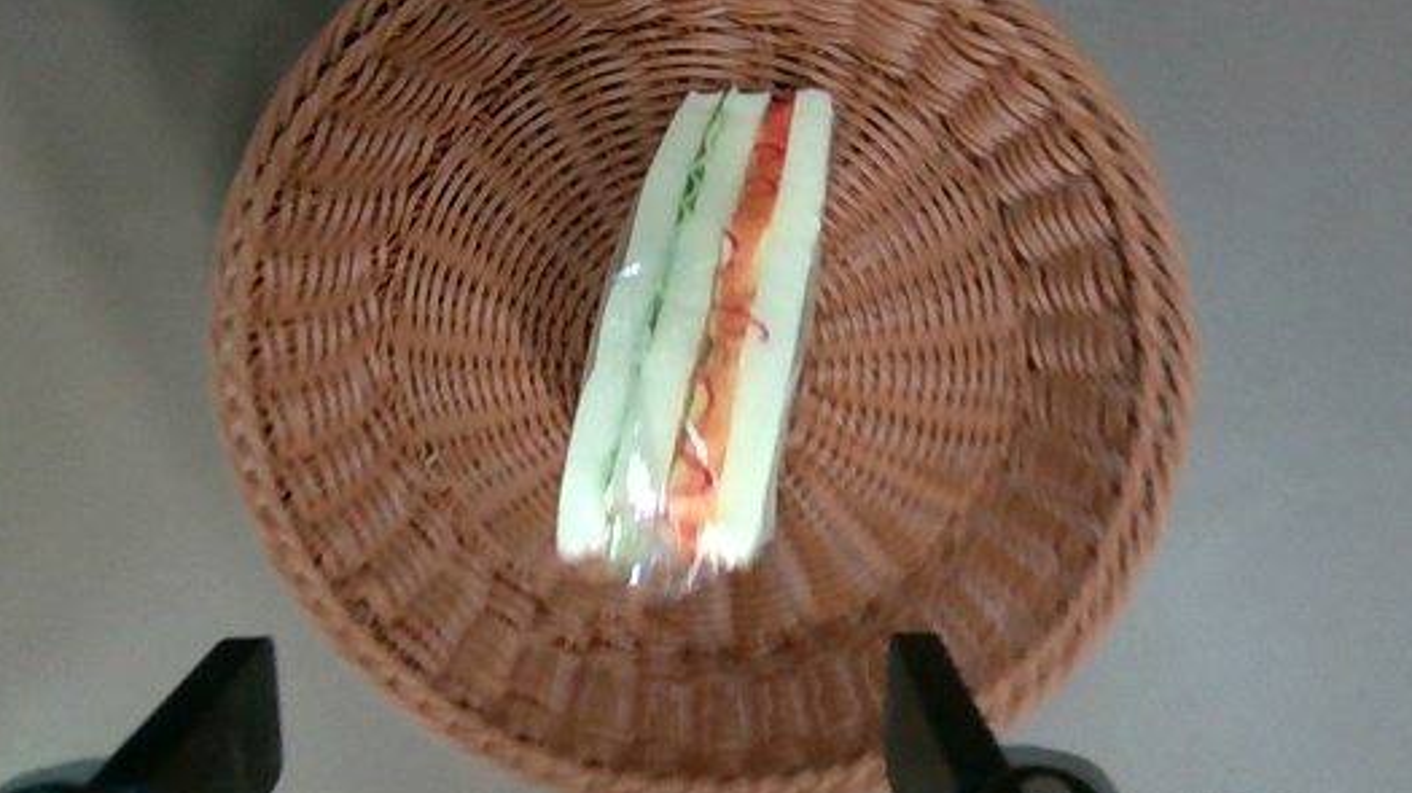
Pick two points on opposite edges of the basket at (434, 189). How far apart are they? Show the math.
Real span: about 29.1 cm
Opposite edges: (272, 558), (1127, 122)
Span in pixels = sqrt((1127 - 272)^2 + (558 - 122)^2) = 960 px
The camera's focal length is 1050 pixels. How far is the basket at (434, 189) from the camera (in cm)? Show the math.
Depth = focal length * real span / span in pixels = 1050 * 29.1 / 960 = 31.8 cm
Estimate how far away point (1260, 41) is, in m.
0.33
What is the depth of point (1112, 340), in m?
0.31
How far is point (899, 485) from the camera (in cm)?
35.0
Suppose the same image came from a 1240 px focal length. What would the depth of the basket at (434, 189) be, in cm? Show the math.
Depth = focal length * real span / span in pixels = 1240 * 29.1 / 960 = 37.6 cm
